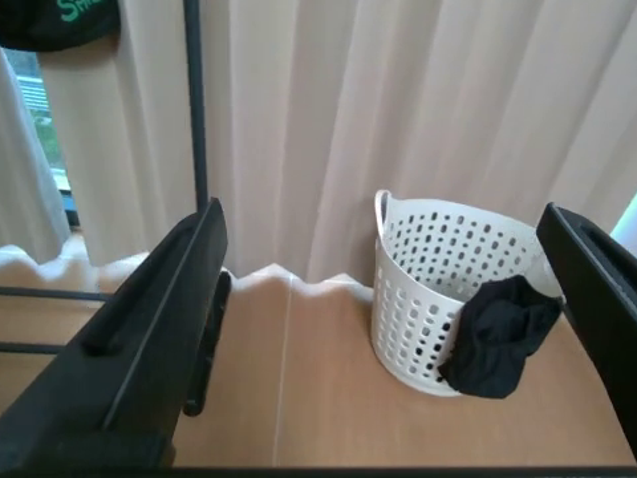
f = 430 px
In the comparison between the spot at (x=352, y=84) and the spot at (x=301, y=157), the closer to the camera is the spot at (x=352, y=84).
The spot at (x=351, y=449) lies at roughly 866 mm from the camera.
The distance from the spot at (x=514, y=259) to the spot at (x=454, y=294) is 206 mm.
The Euclidean distance from the spot at (x=301, y=157) to the spot at (x=351, y=449) measures 645 mm.
